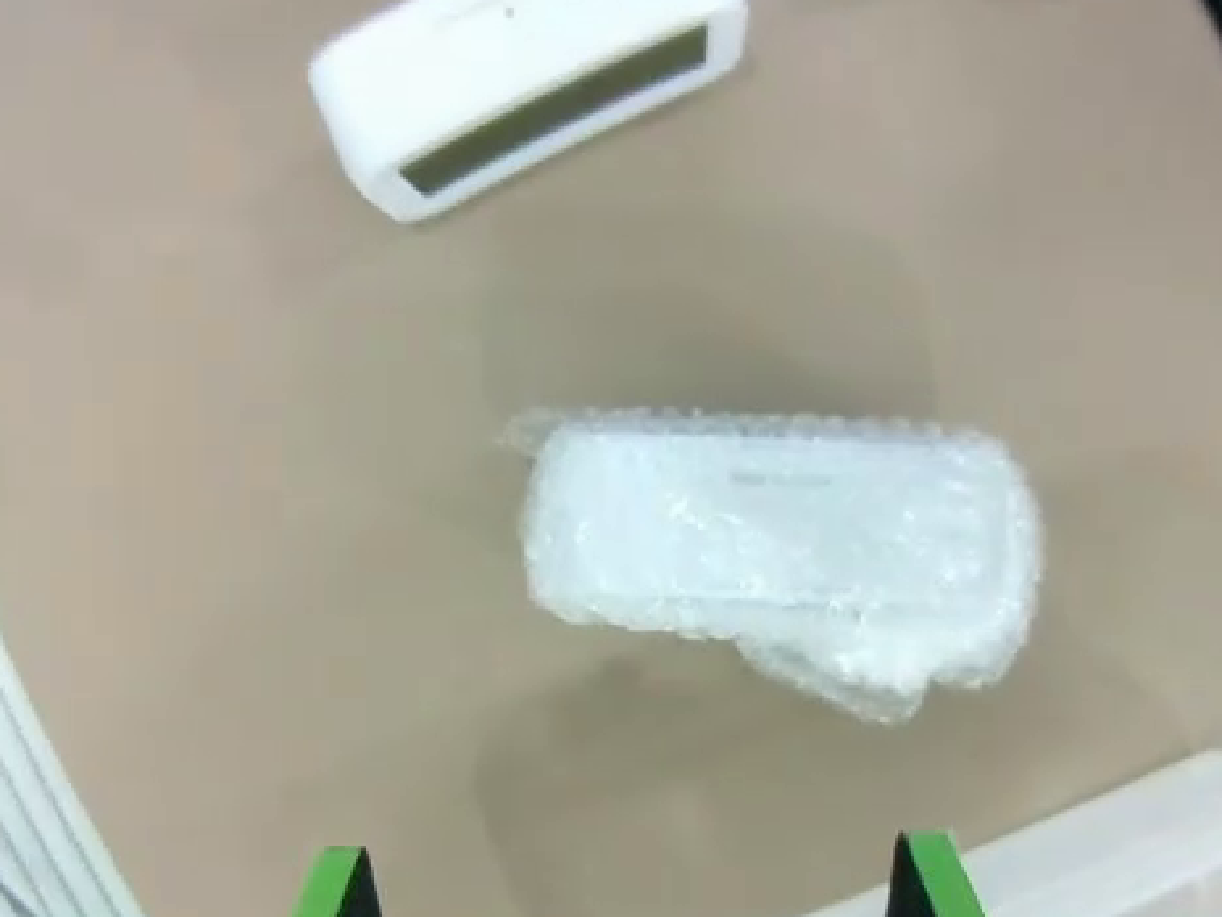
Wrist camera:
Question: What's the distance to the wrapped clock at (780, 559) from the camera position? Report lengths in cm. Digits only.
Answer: 26.8

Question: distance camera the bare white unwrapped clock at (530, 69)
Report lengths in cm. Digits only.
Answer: 25.6

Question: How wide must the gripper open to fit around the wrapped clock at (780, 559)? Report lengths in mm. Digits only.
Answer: 78

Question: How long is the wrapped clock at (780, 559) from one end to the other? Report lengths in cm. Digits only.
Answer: 15.4

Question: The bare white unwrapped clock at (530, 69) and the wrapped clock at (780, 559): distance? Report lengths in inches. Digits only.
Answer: 6.4

